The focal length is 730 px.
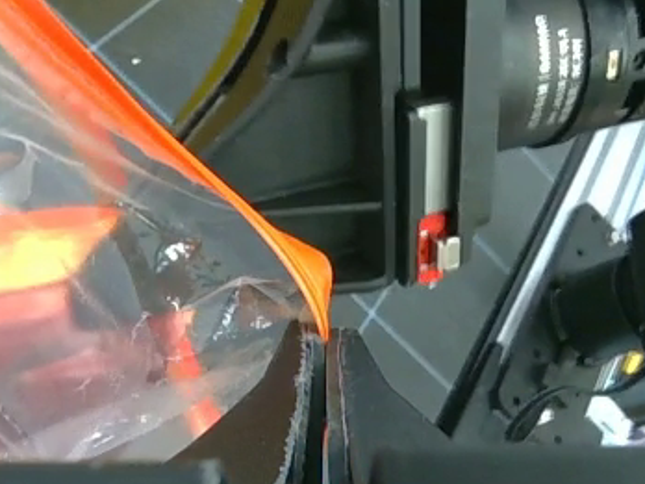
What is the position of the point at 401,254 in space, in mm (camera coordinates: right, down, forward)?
(21, 3, 189)

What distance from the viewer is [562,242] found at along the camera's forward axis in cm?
53.0

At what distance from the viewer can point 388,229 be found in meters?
0.186

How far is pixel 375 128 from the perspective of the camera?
0.574 feet

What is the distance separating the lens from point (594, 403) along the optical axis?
0.499 m

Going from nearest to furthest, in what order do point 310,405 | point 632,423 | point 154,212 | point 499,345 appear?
point 310,405, point 154,212, point 499,345, point 632,423

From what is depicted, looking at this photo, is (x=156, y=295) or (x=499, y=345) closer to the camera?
(x=156, y=295)

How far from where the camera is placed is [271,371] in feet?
0.369

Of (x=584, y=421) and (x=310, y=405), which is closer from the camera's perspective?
(x=310, y=405)

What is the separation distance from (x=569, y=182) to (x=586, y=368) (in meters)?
0.155

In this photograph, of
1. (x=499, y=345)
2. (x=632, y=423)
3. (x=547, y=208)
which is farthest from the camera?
(x=547, y=208)

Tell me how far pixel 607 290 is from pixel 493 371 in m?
0.088

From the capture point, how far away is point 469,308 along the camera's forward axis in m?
0.476

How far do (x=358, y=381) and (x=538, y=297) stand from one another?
1.360 ft

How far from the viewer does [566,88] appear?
186 mm

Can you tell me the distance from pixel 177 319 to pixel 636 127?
23.04 inches

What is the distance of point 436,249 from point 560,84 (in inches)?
2.09

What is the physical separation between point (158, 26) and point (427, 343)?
0.247m

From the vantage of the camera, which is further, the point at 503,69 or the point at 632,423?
the point at 632,423

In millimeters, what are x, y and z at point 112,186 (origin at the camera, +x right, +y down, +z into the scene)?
(-46, -12, 161)

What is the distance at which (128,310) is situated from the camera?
0.172m

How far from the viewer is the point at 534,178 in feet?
1.818

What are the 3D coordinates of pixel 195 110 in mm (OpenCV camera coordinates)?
(-33, -34, 190)
